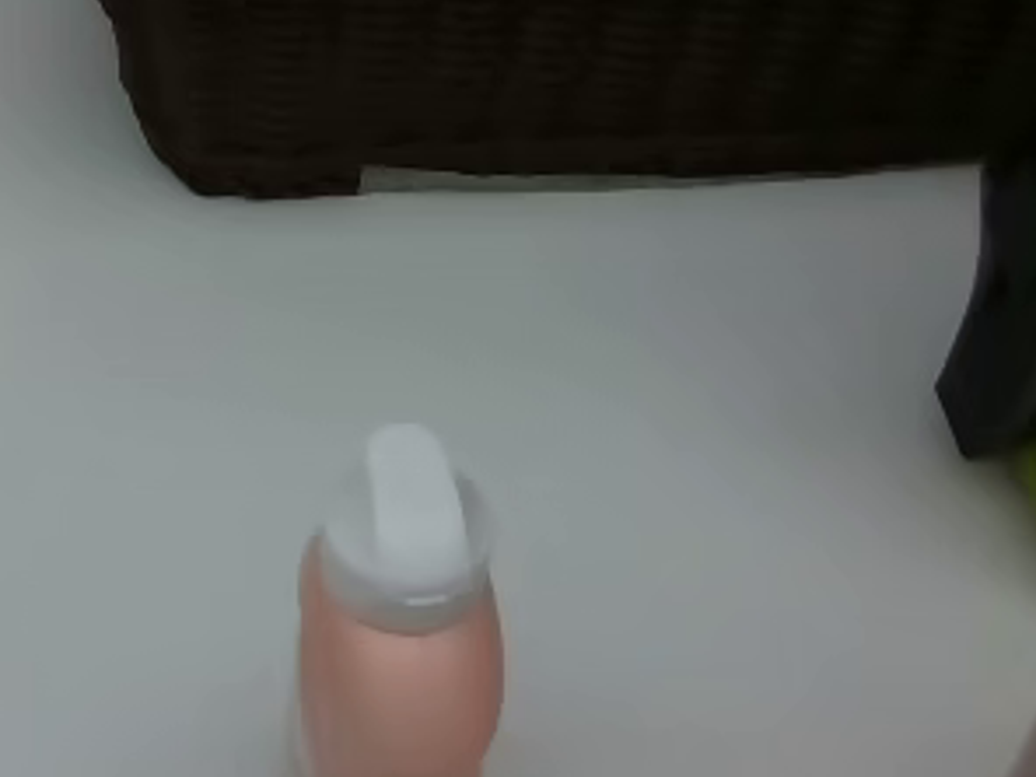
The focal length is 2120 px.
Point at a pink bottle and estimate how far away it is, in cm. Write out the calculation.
Location: (393, 722)
Endpoints: (299, 698), (495, 717)
Apparent size = sqrt((495 - 299)^2 + (717 - 698)^2) = 197 px
Physical size ≈ 3.3 cm
Distance = focal length * physical size / apparent size = 2120 * 3.3 / 197 = 35.5 cm
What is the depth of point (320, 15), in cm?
47.5
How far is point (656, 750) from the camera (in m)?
0.438
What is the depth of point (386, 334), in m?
0.510
